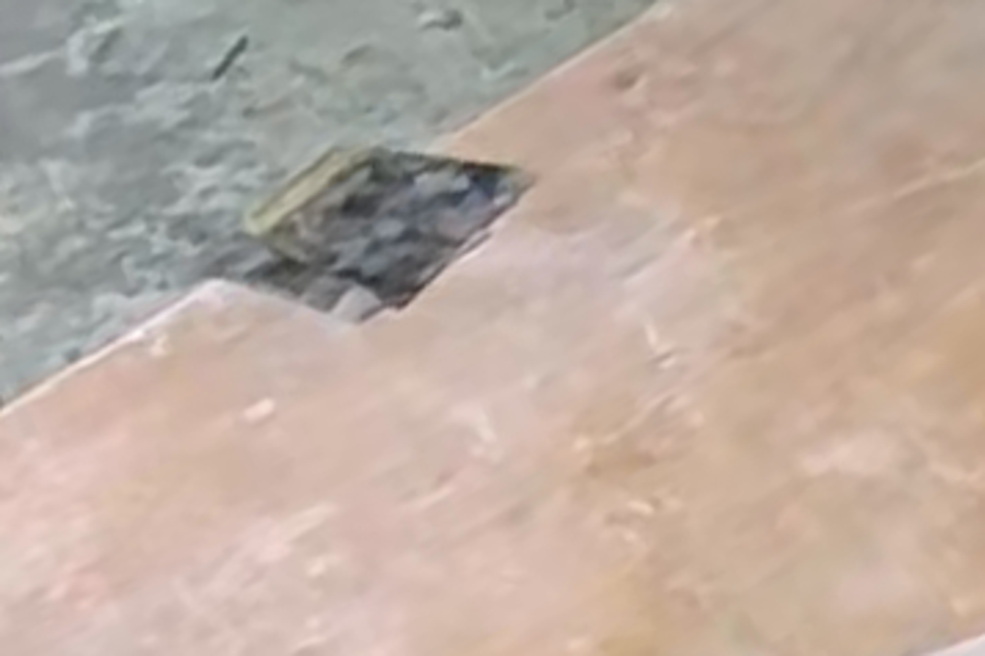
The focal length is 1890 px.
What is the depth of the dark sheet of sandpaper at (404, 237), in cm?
84.6
